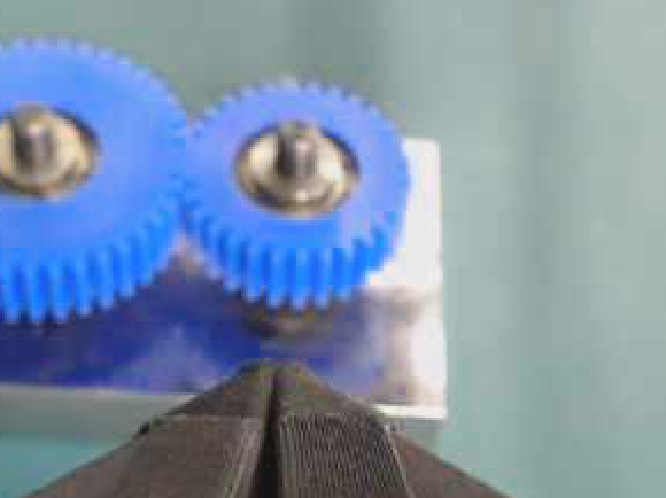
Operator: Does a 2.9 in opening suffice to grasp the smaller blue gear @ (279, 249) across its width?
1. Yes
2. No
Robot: 1
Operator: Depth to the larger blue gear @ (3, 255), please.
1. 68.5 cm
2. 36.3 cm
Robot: 2
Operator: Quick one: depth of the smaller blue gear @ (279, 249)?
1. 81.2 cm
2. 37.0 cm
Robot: 2
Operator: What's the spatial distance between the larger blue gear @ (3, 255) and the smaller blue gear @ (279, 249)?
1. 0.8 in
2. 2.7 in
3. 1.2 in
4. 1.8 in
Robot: 2
